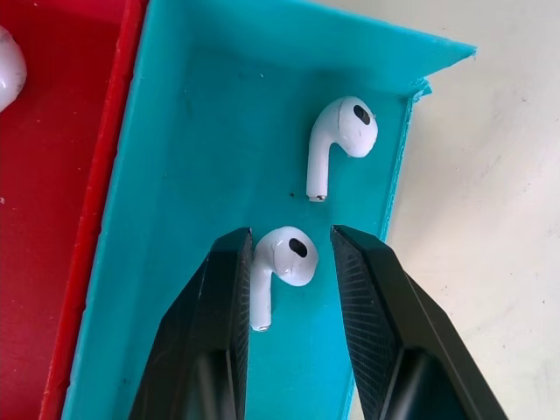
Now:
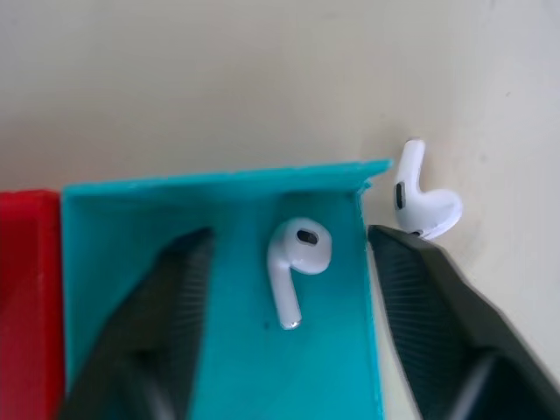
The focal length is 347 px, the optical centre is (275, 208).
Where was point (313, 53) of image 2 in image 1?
out of view
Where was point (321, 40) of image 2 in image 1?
out of view
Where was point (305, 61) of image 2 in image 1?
out of view
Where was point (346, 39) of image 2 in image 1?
out of view
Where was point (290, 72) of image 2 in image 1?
out of view
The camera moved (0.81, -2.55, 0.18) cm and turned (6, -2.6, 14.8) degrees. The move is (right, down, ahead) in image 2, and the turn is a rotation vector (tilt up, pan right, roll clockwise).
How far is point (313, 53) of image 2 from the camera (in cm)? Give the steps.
In image 1: out of view, so can't triangulate
Estimated depth ≈ 11.9 cm
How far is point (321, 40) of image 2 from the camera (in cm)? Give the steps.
In image 1: out of view, so can't triangulate
Estimated depth ≈ 12.0 cm
